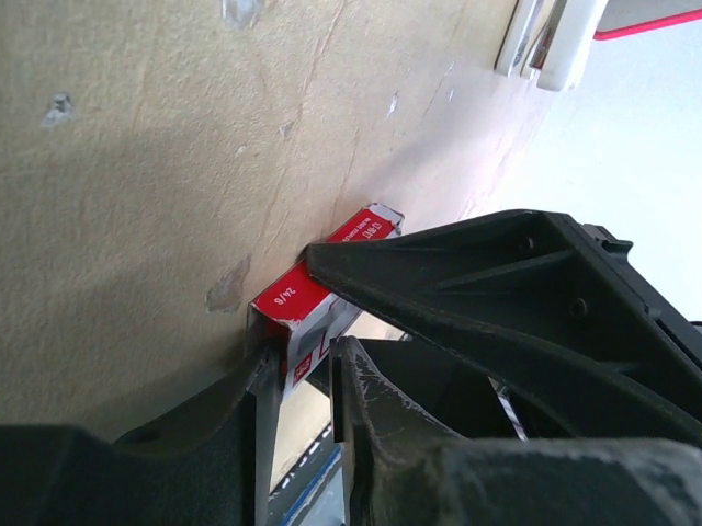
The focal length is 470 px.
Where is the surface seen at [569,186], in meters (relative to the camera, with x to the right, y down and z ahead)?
(0.353, -0.123, 0.770)

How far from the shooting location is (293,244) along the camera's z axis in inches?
5.52

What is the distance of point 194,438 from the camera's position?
0.070 metres

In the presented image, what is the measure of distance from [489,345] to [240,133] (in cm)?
8.0

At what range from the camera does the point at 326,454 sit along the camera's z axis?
359 millimetres

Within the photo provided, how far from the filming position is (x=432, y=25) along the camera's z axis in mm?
158

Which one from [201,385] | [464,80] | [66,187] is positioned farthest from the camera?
[464,80]

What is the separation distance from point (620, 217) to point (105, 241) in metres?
0.819

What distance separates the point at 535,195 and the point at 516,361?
2.430 feet

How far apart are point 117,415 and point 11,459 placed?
7.6cm

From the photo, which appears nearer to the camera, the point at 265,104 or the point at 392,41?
the point at 265,104

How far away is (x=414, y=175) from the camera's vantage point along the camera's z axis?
22.8cm

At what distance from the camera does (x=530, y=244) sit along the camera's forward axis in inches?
6.23

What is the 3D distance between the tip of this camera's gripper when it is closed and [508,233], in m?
0.075

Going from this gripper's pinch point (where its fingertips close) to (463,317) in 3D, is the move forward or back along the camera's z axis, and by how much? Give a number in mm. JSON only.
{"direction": "back", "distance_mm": 18}

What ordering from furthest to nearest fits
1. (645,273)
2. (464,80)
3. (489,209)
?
(645,273) > (489,209) > (464,80)

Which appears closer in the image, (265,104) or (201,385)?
(265,104)

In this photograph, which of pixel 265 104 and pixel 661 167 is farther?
pixel 661 167

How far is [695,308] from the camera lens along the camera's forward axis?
28.73 inches

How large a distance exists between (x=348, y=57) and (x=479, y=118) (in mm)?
212

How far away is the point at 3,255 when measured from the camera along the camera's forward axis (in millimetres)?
60

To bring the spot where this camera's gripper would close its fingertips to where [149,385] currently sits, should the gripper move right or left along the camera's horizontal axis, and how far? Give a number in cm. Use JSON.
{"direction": "left", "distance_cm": 3.4}

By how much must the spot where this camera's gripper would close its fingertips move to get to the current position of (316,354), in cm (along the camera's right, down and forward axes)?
(0.1, 0.4, 0.9)

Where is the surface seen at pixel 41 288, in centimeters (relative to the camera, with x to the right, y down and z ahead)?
(-4.6, 0.4, 6.8)

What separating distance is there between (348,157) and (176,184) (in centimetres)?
7.3

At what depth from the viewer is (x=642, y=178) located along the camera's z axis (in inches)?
28.32

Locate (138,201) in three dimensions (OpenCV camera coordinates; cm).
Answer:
(-3.5, -1.0, 7.7)
